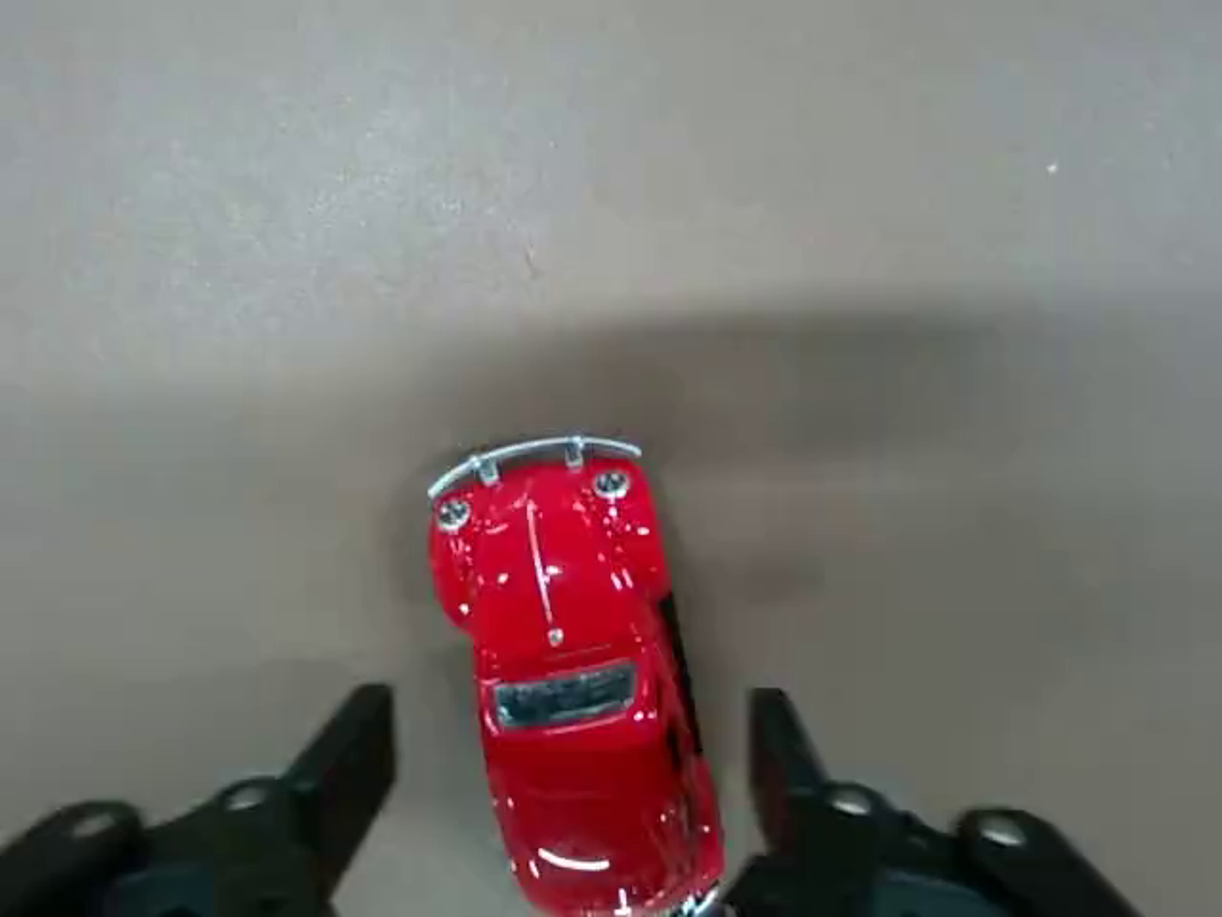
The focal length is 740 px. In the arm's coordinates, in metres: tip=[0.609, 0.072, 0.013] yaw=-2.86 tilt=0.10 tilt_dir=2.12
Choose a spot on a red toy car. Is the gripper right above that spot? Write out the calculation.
Red toy car: pixel (573, 707)
Where the gripper would land: (575, 709)
Gap right in the image: about 0.001 m
Gap up in the image: about 0.013 m
Image right, in the arm's axes = (cos(yaw), sin(yaw)) = (cos(-2.86), sin(-2.86)) = (-0.961, -0.278)
Image up, in the arm's axes = (-sin(yaw), cos(yaw)) = (0.278, -0.961)
Move = gap right * image right + gap up * image up = 0.001 * (-0.961, -0.278) + 0.013 * (0.278, -0.961) = (0.003, -0.013) m
Target = tip + move = (0.609, 0.072) + (0.003, -0.013) = (0.612, 0.059) m
Length of the move = sqrt(0.003^2 + (-0.013)^2) = 0.013 m
Lined up (within 0.02 m)? 0.013 < 0.02, so yes
